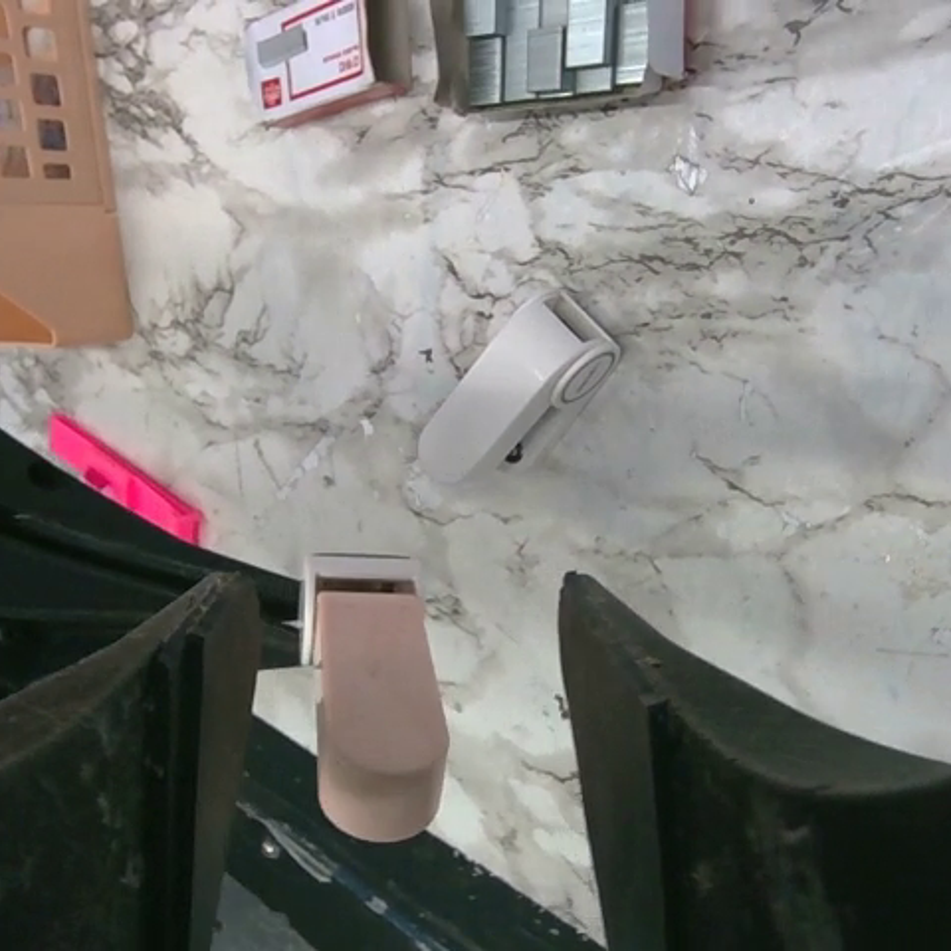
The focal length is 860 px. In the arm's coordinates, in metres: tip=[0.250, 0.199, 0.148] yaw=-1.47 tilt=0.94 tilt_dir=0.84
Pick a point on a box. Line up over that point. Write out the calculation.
Box: pixel (533, 54)
Spot straight below the gripper: (743, 463)
Offset right in the picture: about -0.064 m
Offset up in the picture: about 0.116 m
Picture right, in the arm's axes = (cos(yaw), sin(yaw)) = (cos(-1.47), sin(-1.47)) = (0.101, -0.995)
Picture up, in the arm's axes = (-sin(yaw), cos(yaw)) = (0.995, 0.101)
Move = offset right * picture right + offset up * picture up = -0.064 * (0.101, -0.995) + 0.116 * (0.995, 0.101) = (0.109, 0.075) m
Goal = tip + move = (0.250, 0.199) + (0.109, 0.075) = (0.359, 0.274) m
Distance to move = sqrt(0.109^2 + 0.075^2) = 0.132 m
Already lined up (within 0.02 m)? 0.132 >= 0.02, so no
